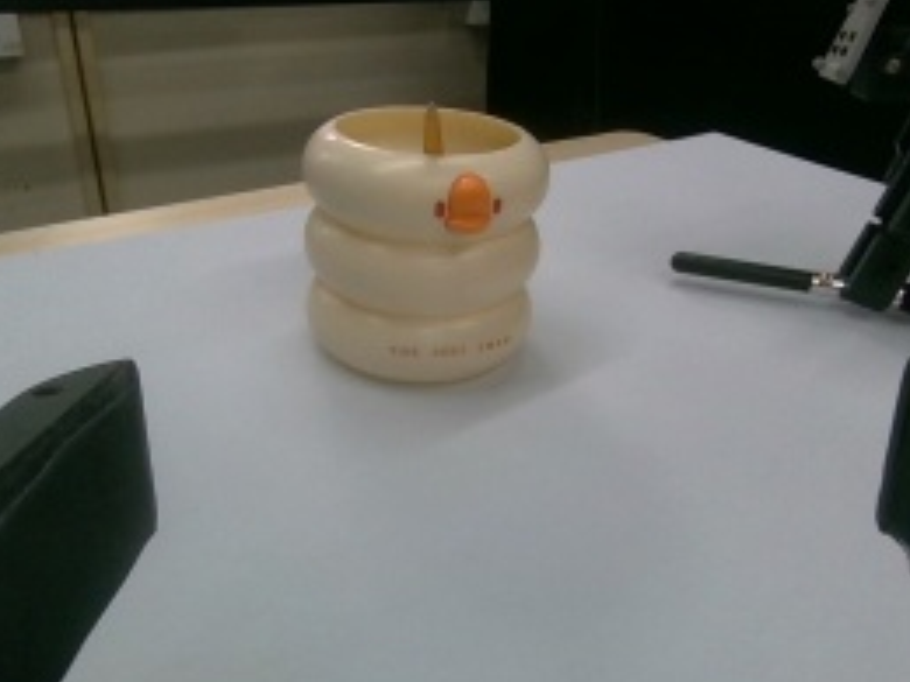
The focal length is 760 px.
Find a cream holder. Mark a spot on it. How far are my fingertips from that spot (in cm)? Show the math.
Where the fingertips would meet: pixel (504, 386), depth ≈ 11.4 cm
Cream holder: pixel (425, 176), depth ≈ 27.9 cm
Forward = object depth − fingertip depth = 27.9 − 11.4 = 16.5 cm
Right of the fingertips ≈ -1.5 cm
Down from the fingertips ≈ -6.6 cm
Total distance = √(forward² + right² + down²) = √(16.5² + (-1.5)² + (-6.6)²) = 17.8 cm
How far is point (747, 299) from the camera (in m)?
0.416
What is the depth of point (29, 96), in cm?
132.0
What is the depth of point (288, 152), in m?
1.684
